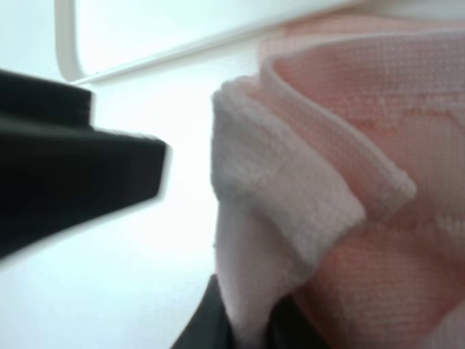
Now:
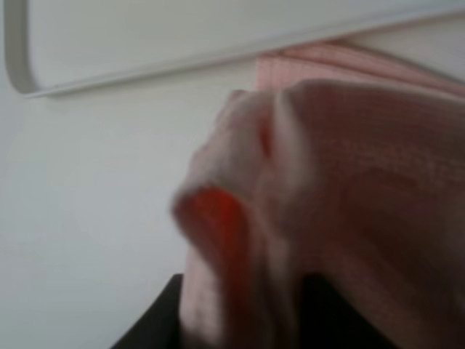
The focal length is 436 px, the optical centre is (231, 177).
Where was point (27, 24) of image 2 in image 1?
[73, 21]
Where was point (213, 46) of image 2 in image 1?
[215, 32]
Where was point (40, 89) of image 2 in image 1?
[85, 78]
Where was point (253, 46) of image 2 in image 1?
[245, 31]
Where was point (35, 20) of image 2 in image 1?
[79, 17]
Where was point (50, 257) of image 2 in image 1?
[98, 226]
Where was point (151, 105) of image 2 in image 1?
[169, 88]
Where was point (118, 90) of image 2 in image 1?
[144, 76]
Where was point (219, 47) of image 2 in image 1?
[219, 33]
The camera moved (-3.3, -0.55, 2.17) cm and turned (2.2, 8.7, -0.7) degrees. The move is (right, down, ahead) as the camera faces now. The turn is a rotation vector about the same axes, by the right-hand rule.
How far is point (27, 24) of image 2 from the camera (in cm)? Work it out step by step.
Match in image 1: (73, 21)
Lens distortion: small
Corrected for the turn = (73, 21) rotated by (-2.2, -8.7, 0.7) degrees = (-2, 27)
Parallax in x = -2 − 27 = -29 px
Pixels from centre = -2 − 231 = -233 px
Depth = (focal length × move right − pixels from centre × move ahead) ÷ parallax = (436 × (-3.3) − (-233) × 2.17) ÷ (-29) = (-1438.8 − (-505.61)) ÷ (-29) = -933.19 ÷ (-29) = 32.2 cm
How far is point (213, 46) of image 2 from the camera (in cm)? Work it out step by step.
Match in image 1: (215, 32)
Lens distortion: small
Corrected for the turn = (215, 32) rotated by (-2.2, -8.7, 0.7) degrees = (150, 48)
Parallax in x = 150 − 213 = -63 px
Pixels from centre = 150 − 231 = -81 px
Depth = (focal length × move right − pixels from centre × move ahead) ÷ parallax = (436 × (-3.3) − (-81) × 2.17) ÷ (-63) = (-1438.8 − (-175.77)) ÷ (-63) = -1263.03 ÷ (-63) = 20.0 cm
